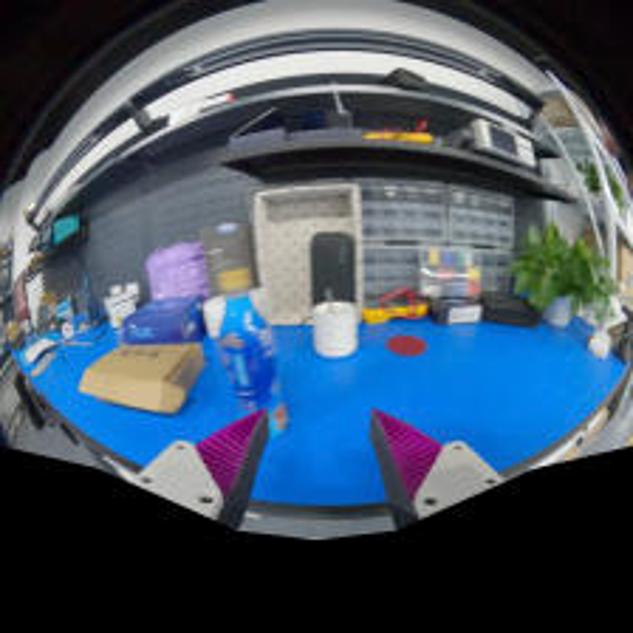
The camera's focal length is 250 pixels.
Question: does the shelf @ (368, 142) sit closer to the lens than the purple container @ (179, 272) does
Answer: Yes

Question: Tell me the distance from the viewpoint to the spot at pixel (340, 385). Roughly is fine. Tell me briefly.
Answer: Along the camera's viewing axis, the spot at pixel (340, 385) is 410 millimeters out.

Question: So how far away from us is the flat cardboard box @ (139, 374) in this picture? Roughly is fine. Tell me briefly.
Answer: Measured from the camera, the flat cardboard box @ (139, 374) is 322 millimeters away.

Question: Determine whether the spot at pixel (442, 459) is located at a distance greater than 120 millimeters from the camera.
Answer: No

